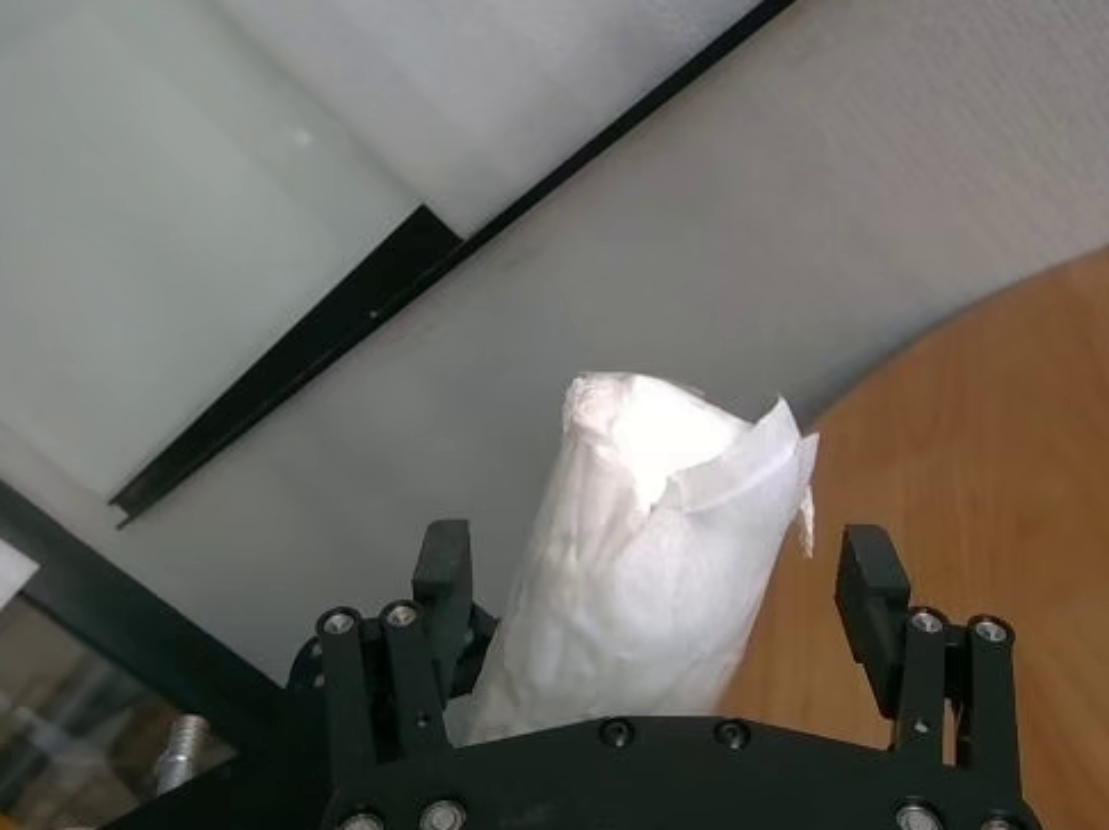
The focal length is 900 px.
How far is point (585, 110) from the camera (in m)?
0.602
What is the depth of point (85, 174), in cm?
97.1
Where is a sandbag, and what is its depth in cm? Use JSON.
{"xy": [642, 557], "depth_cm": 14.7}
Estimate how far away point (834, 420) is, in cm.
62.9
